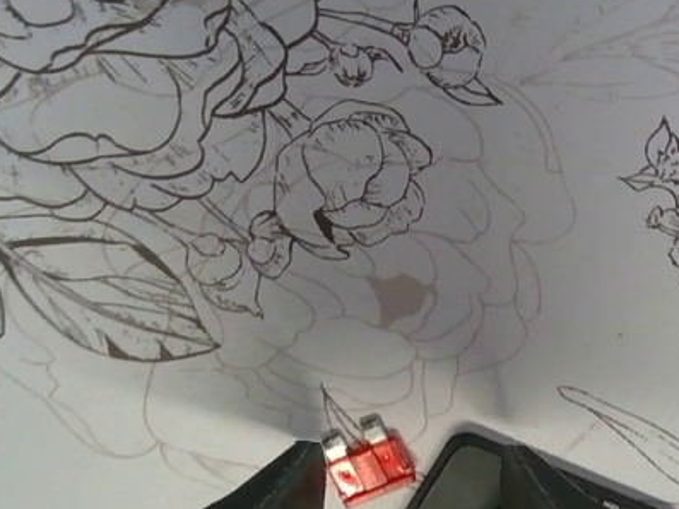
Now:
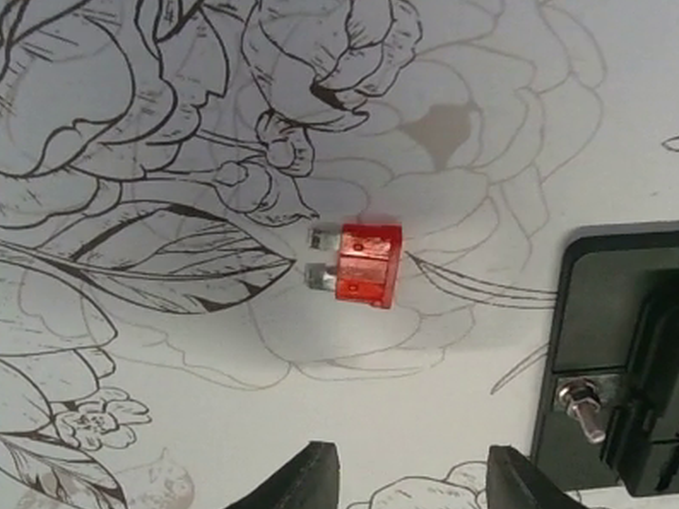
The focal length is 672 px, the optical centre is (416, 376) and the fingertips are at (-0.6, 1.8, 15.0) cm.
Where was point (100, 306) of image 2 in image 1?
[4, 301]
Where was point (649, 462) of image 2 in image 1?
out of view
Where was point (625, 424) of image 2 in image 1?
out of view
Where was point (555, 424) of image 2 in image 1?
out of view
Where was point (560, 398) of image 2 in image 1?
out of view
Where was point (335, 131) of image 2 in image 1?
[315, 255]
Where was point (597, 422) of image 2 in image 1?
out of view
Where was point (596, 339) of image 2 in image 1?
out of view
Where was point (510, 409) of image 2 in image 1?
out of view
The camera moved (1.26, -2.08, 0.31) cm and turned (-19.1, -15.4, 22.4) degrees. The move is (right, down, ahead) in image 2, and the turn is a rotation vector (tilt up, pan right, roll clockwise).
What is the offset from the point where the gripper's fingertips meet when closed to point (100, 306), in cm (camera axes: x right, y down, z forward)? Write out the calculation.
In image 1: (4, 301)
Lens distortion: small
With the camera's turn undone = (4, 301) rotated by (19.1, 15.4, -22.4) degrees = (165, 211)
Shift in y = 211 - 306 = -95 px
Pixels from centre = 211 - 376 = -165 px
Depth = (focal length × move down - pixels from centre × move ahead) / shift = (672 × (-2.08) - (-165) × 0.31) / (-95) = (-1397.76 - (-51.15)) / (-95) = -1346.61 / (-95) = 14.2 cm
Right of the camera = (x - centre x) × depth / focal length = (100 - 416) × 14.2 / 672 = -6.7 cm
Down from the camera = (y - centre y) × depth / focal length = (306 - 376) × 14.2 / 672 = -1.5 cm
Offset = (right, down, depth) - fingertips = (-6.7, -1.5, 14.2) - (-0.6, 1.8, 15.0) = (-6.1, -3.3, -0.8) cm
Between the fingers? no
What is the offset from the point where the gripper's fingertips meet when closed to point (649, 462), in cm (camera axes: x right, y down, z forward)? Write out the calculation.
In image 1: out of view, so can't triangulate
Depth ≈ 16.9 cm
Right of the camera = (x - centre x) × depth / focal length = (649 - 416) × 16.9 / 672 = 5.9 cm
Down from the camera = (y - centre y) × depth / focal length = (462 - 376) × 16.9 / 672 = 2.2 cm
Offset = (right, down, depth) - fingertips = (5.9, 2.2, 16.9) - (-0.6, 1.8, 15.0) = (6.5, 0.4, 1.9) cm
Between the fingers? no
